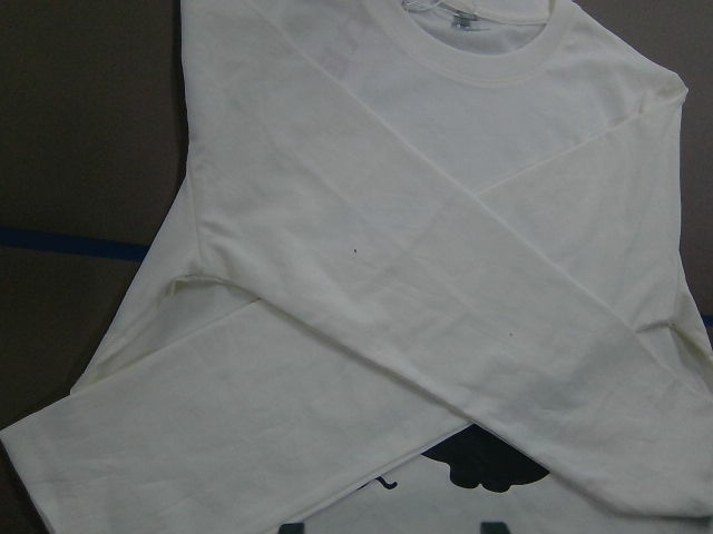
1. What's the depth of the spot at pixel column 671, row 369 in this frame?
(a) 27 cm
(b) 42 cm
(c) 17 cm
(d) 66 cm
b
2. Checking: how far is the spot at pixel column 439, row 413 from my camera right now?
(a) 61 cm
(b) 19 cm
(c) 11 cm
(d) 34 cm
d
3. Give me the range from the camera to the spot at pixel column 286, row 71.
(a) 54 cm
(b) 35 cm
b
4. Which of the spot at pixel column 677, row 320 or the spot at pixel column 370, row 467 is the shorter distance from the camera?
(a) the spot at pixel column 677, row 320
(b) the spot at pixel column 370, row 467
b
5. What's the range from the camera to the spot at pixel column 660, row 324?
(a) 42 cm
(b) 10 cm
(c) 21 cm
a
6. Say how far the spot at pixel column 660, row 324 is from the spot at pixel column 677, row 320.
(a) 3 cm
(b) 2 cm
b
